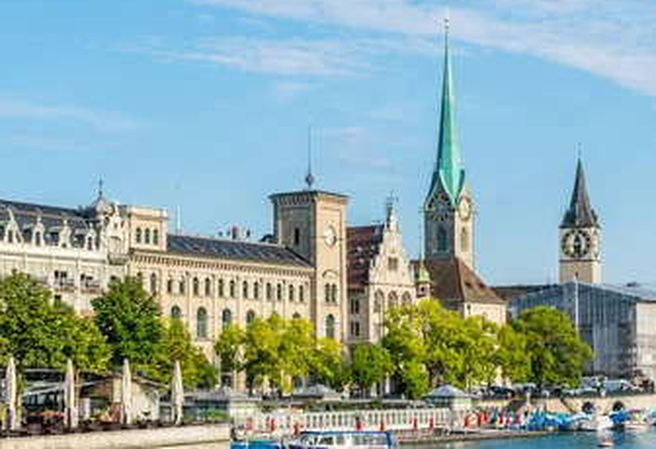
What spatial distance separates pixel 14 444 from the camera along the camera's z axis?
2762 inches

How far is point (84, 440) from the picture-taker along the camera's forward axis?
247 ft

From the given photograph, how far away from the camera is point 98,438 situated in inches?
3011

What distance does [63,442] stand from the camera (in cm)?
7374

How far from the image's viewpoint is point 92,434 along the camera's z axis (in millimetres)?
76107

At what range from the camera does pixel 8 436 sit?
71.7m
